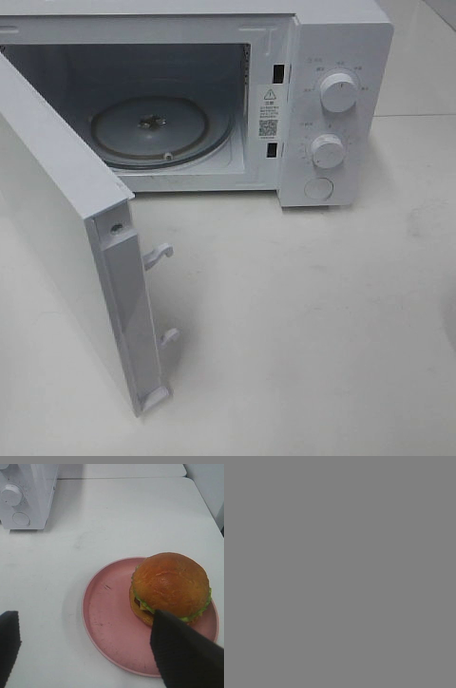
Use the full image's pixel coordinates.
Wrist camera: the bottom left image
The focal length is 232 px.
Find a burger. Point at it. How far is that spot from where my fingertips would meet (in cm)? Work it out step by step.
Where the fingertips would meet: at (85, 627), depth ≈ 12.0 cm
Burger: at (170, 587), depth ≈ 30.4 cm
Forward = object depth - fingertip depth = 30.4 - 12.0 = 18.4 cm
Right of the fingertips ≈ 11.1 cm
Down from the fingertips ≈ -0.5 cm
Total distance = sqrt(forward^2 + right^2 + down^2) = sqrt(18.4^2 + 11.1^2 + (-0.5)^2) = 21.5 cm
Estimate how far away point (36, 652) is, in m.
0.358
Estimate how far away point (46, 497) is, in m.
0.532
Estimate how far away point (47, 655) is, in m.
0.354
